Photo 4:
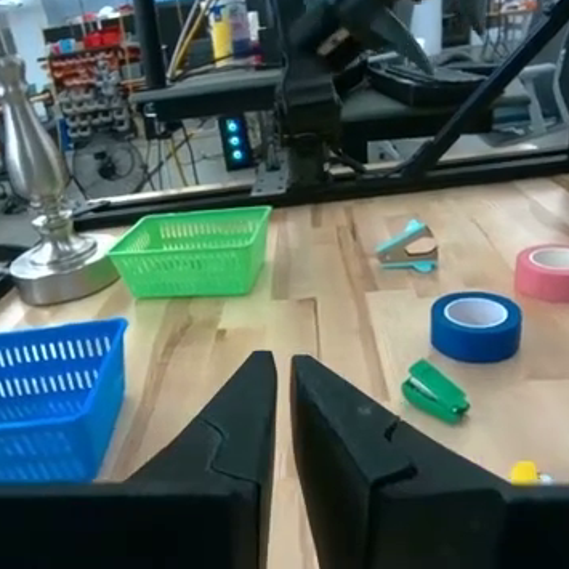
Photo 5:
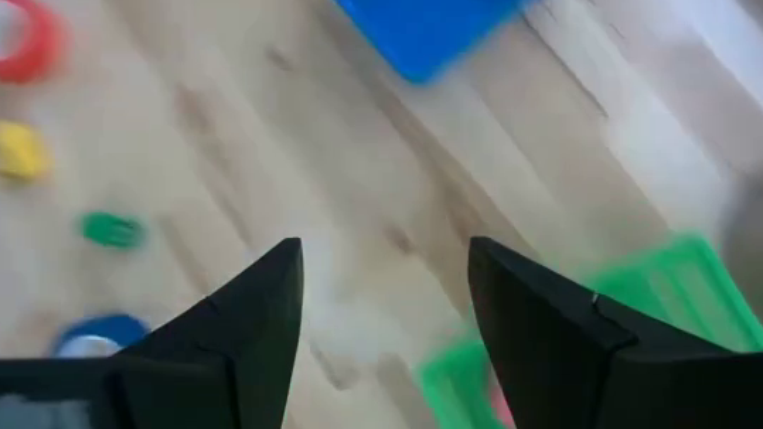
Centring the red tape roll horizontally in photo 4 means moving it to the left.
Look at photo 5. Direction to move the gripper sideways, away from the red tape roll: right.
